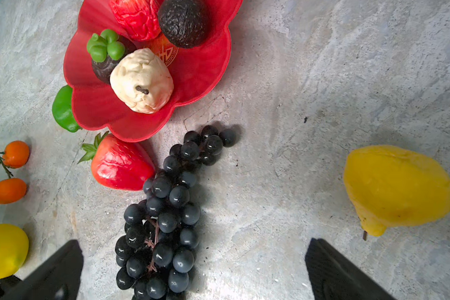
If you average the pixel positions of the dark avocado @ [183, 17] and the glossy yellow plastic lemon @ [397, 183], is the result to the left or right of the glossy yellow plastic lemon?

Left

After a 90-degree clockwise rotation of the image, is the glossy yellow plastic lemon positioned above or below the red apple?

Below

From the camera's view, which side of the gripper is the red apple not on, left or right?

Right

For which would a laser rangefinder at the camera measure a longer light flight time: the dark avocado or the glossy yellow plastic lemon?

The dark avocado

